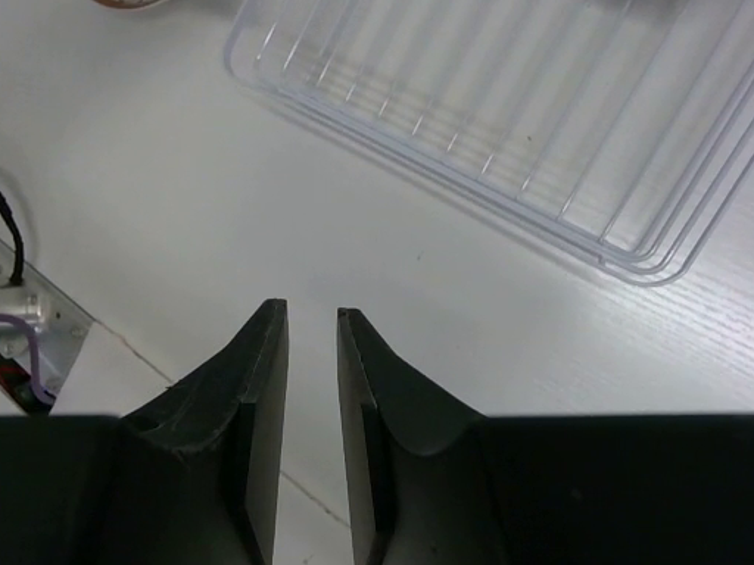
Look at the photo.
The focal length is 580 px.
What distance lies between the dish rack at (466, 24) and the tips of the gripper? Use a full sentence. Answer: From the fingertips, the distance to the dish rack at (466, 24) comes to 36 centimeters.
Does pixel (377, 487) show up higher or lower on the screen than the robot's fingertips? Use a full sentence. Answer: In the photo, pixel (377, 487) appears lower than the robot's fingertips.
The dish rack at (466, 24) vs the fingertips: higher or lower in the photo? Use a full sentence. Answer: The dish rack at (466, 24) is higher in the photo.
